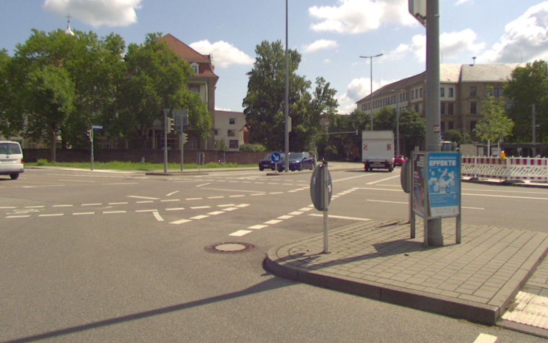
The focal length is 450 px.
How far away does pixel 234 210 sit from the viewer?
37.3ft

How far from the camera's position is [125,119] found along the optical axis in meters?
59.5

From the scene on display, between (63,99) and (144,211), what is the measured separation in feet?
132

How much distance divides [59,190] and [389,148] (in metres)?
22.5

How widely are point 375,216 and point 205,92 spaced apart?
228ft

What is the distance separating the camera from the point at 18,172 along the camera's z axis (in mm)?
21783

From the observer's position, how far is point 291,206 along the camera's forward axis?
12.1 m

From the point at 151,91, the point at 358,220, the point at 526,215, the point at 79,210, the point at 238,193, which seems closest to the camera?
the point at 358,220

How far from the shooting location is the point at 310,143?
78080 mm

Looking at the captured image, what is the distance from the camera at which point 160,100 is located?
2492 inches

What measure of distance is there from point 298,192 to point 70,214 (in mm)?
7786

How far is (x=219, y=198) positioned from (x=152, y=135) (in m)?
64.4

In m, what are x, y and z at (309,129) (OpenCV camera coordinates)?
(6.16, -7.06, 77.83)

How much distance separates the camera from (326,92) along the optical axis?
261 ft

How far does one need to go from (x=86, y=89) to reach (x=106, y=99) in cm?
821

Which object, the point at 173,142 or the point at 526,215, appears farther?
the point at 173,142

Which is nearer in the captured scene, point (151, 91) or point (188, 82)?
point (151, 91)

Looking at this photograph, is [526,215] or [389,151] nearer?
[526,215]

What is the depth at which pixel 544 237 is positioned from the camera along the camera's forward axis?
710cm

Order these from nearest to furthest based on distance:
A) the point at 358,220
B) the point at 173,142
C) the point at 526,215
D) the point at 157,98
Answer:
1. the point at 358,220
2. the point at 526,215
3. the point at 157,98
4. the point at 173,142

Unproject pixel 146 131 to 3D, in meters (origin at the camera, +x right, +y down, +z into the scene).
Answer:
(-18.47, -5.63, 63.58)

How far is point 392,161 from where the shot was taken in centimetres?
3216

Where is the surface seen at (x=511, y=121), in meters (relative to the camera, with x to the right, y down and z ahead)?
(18.32, -3.78, 35.32)
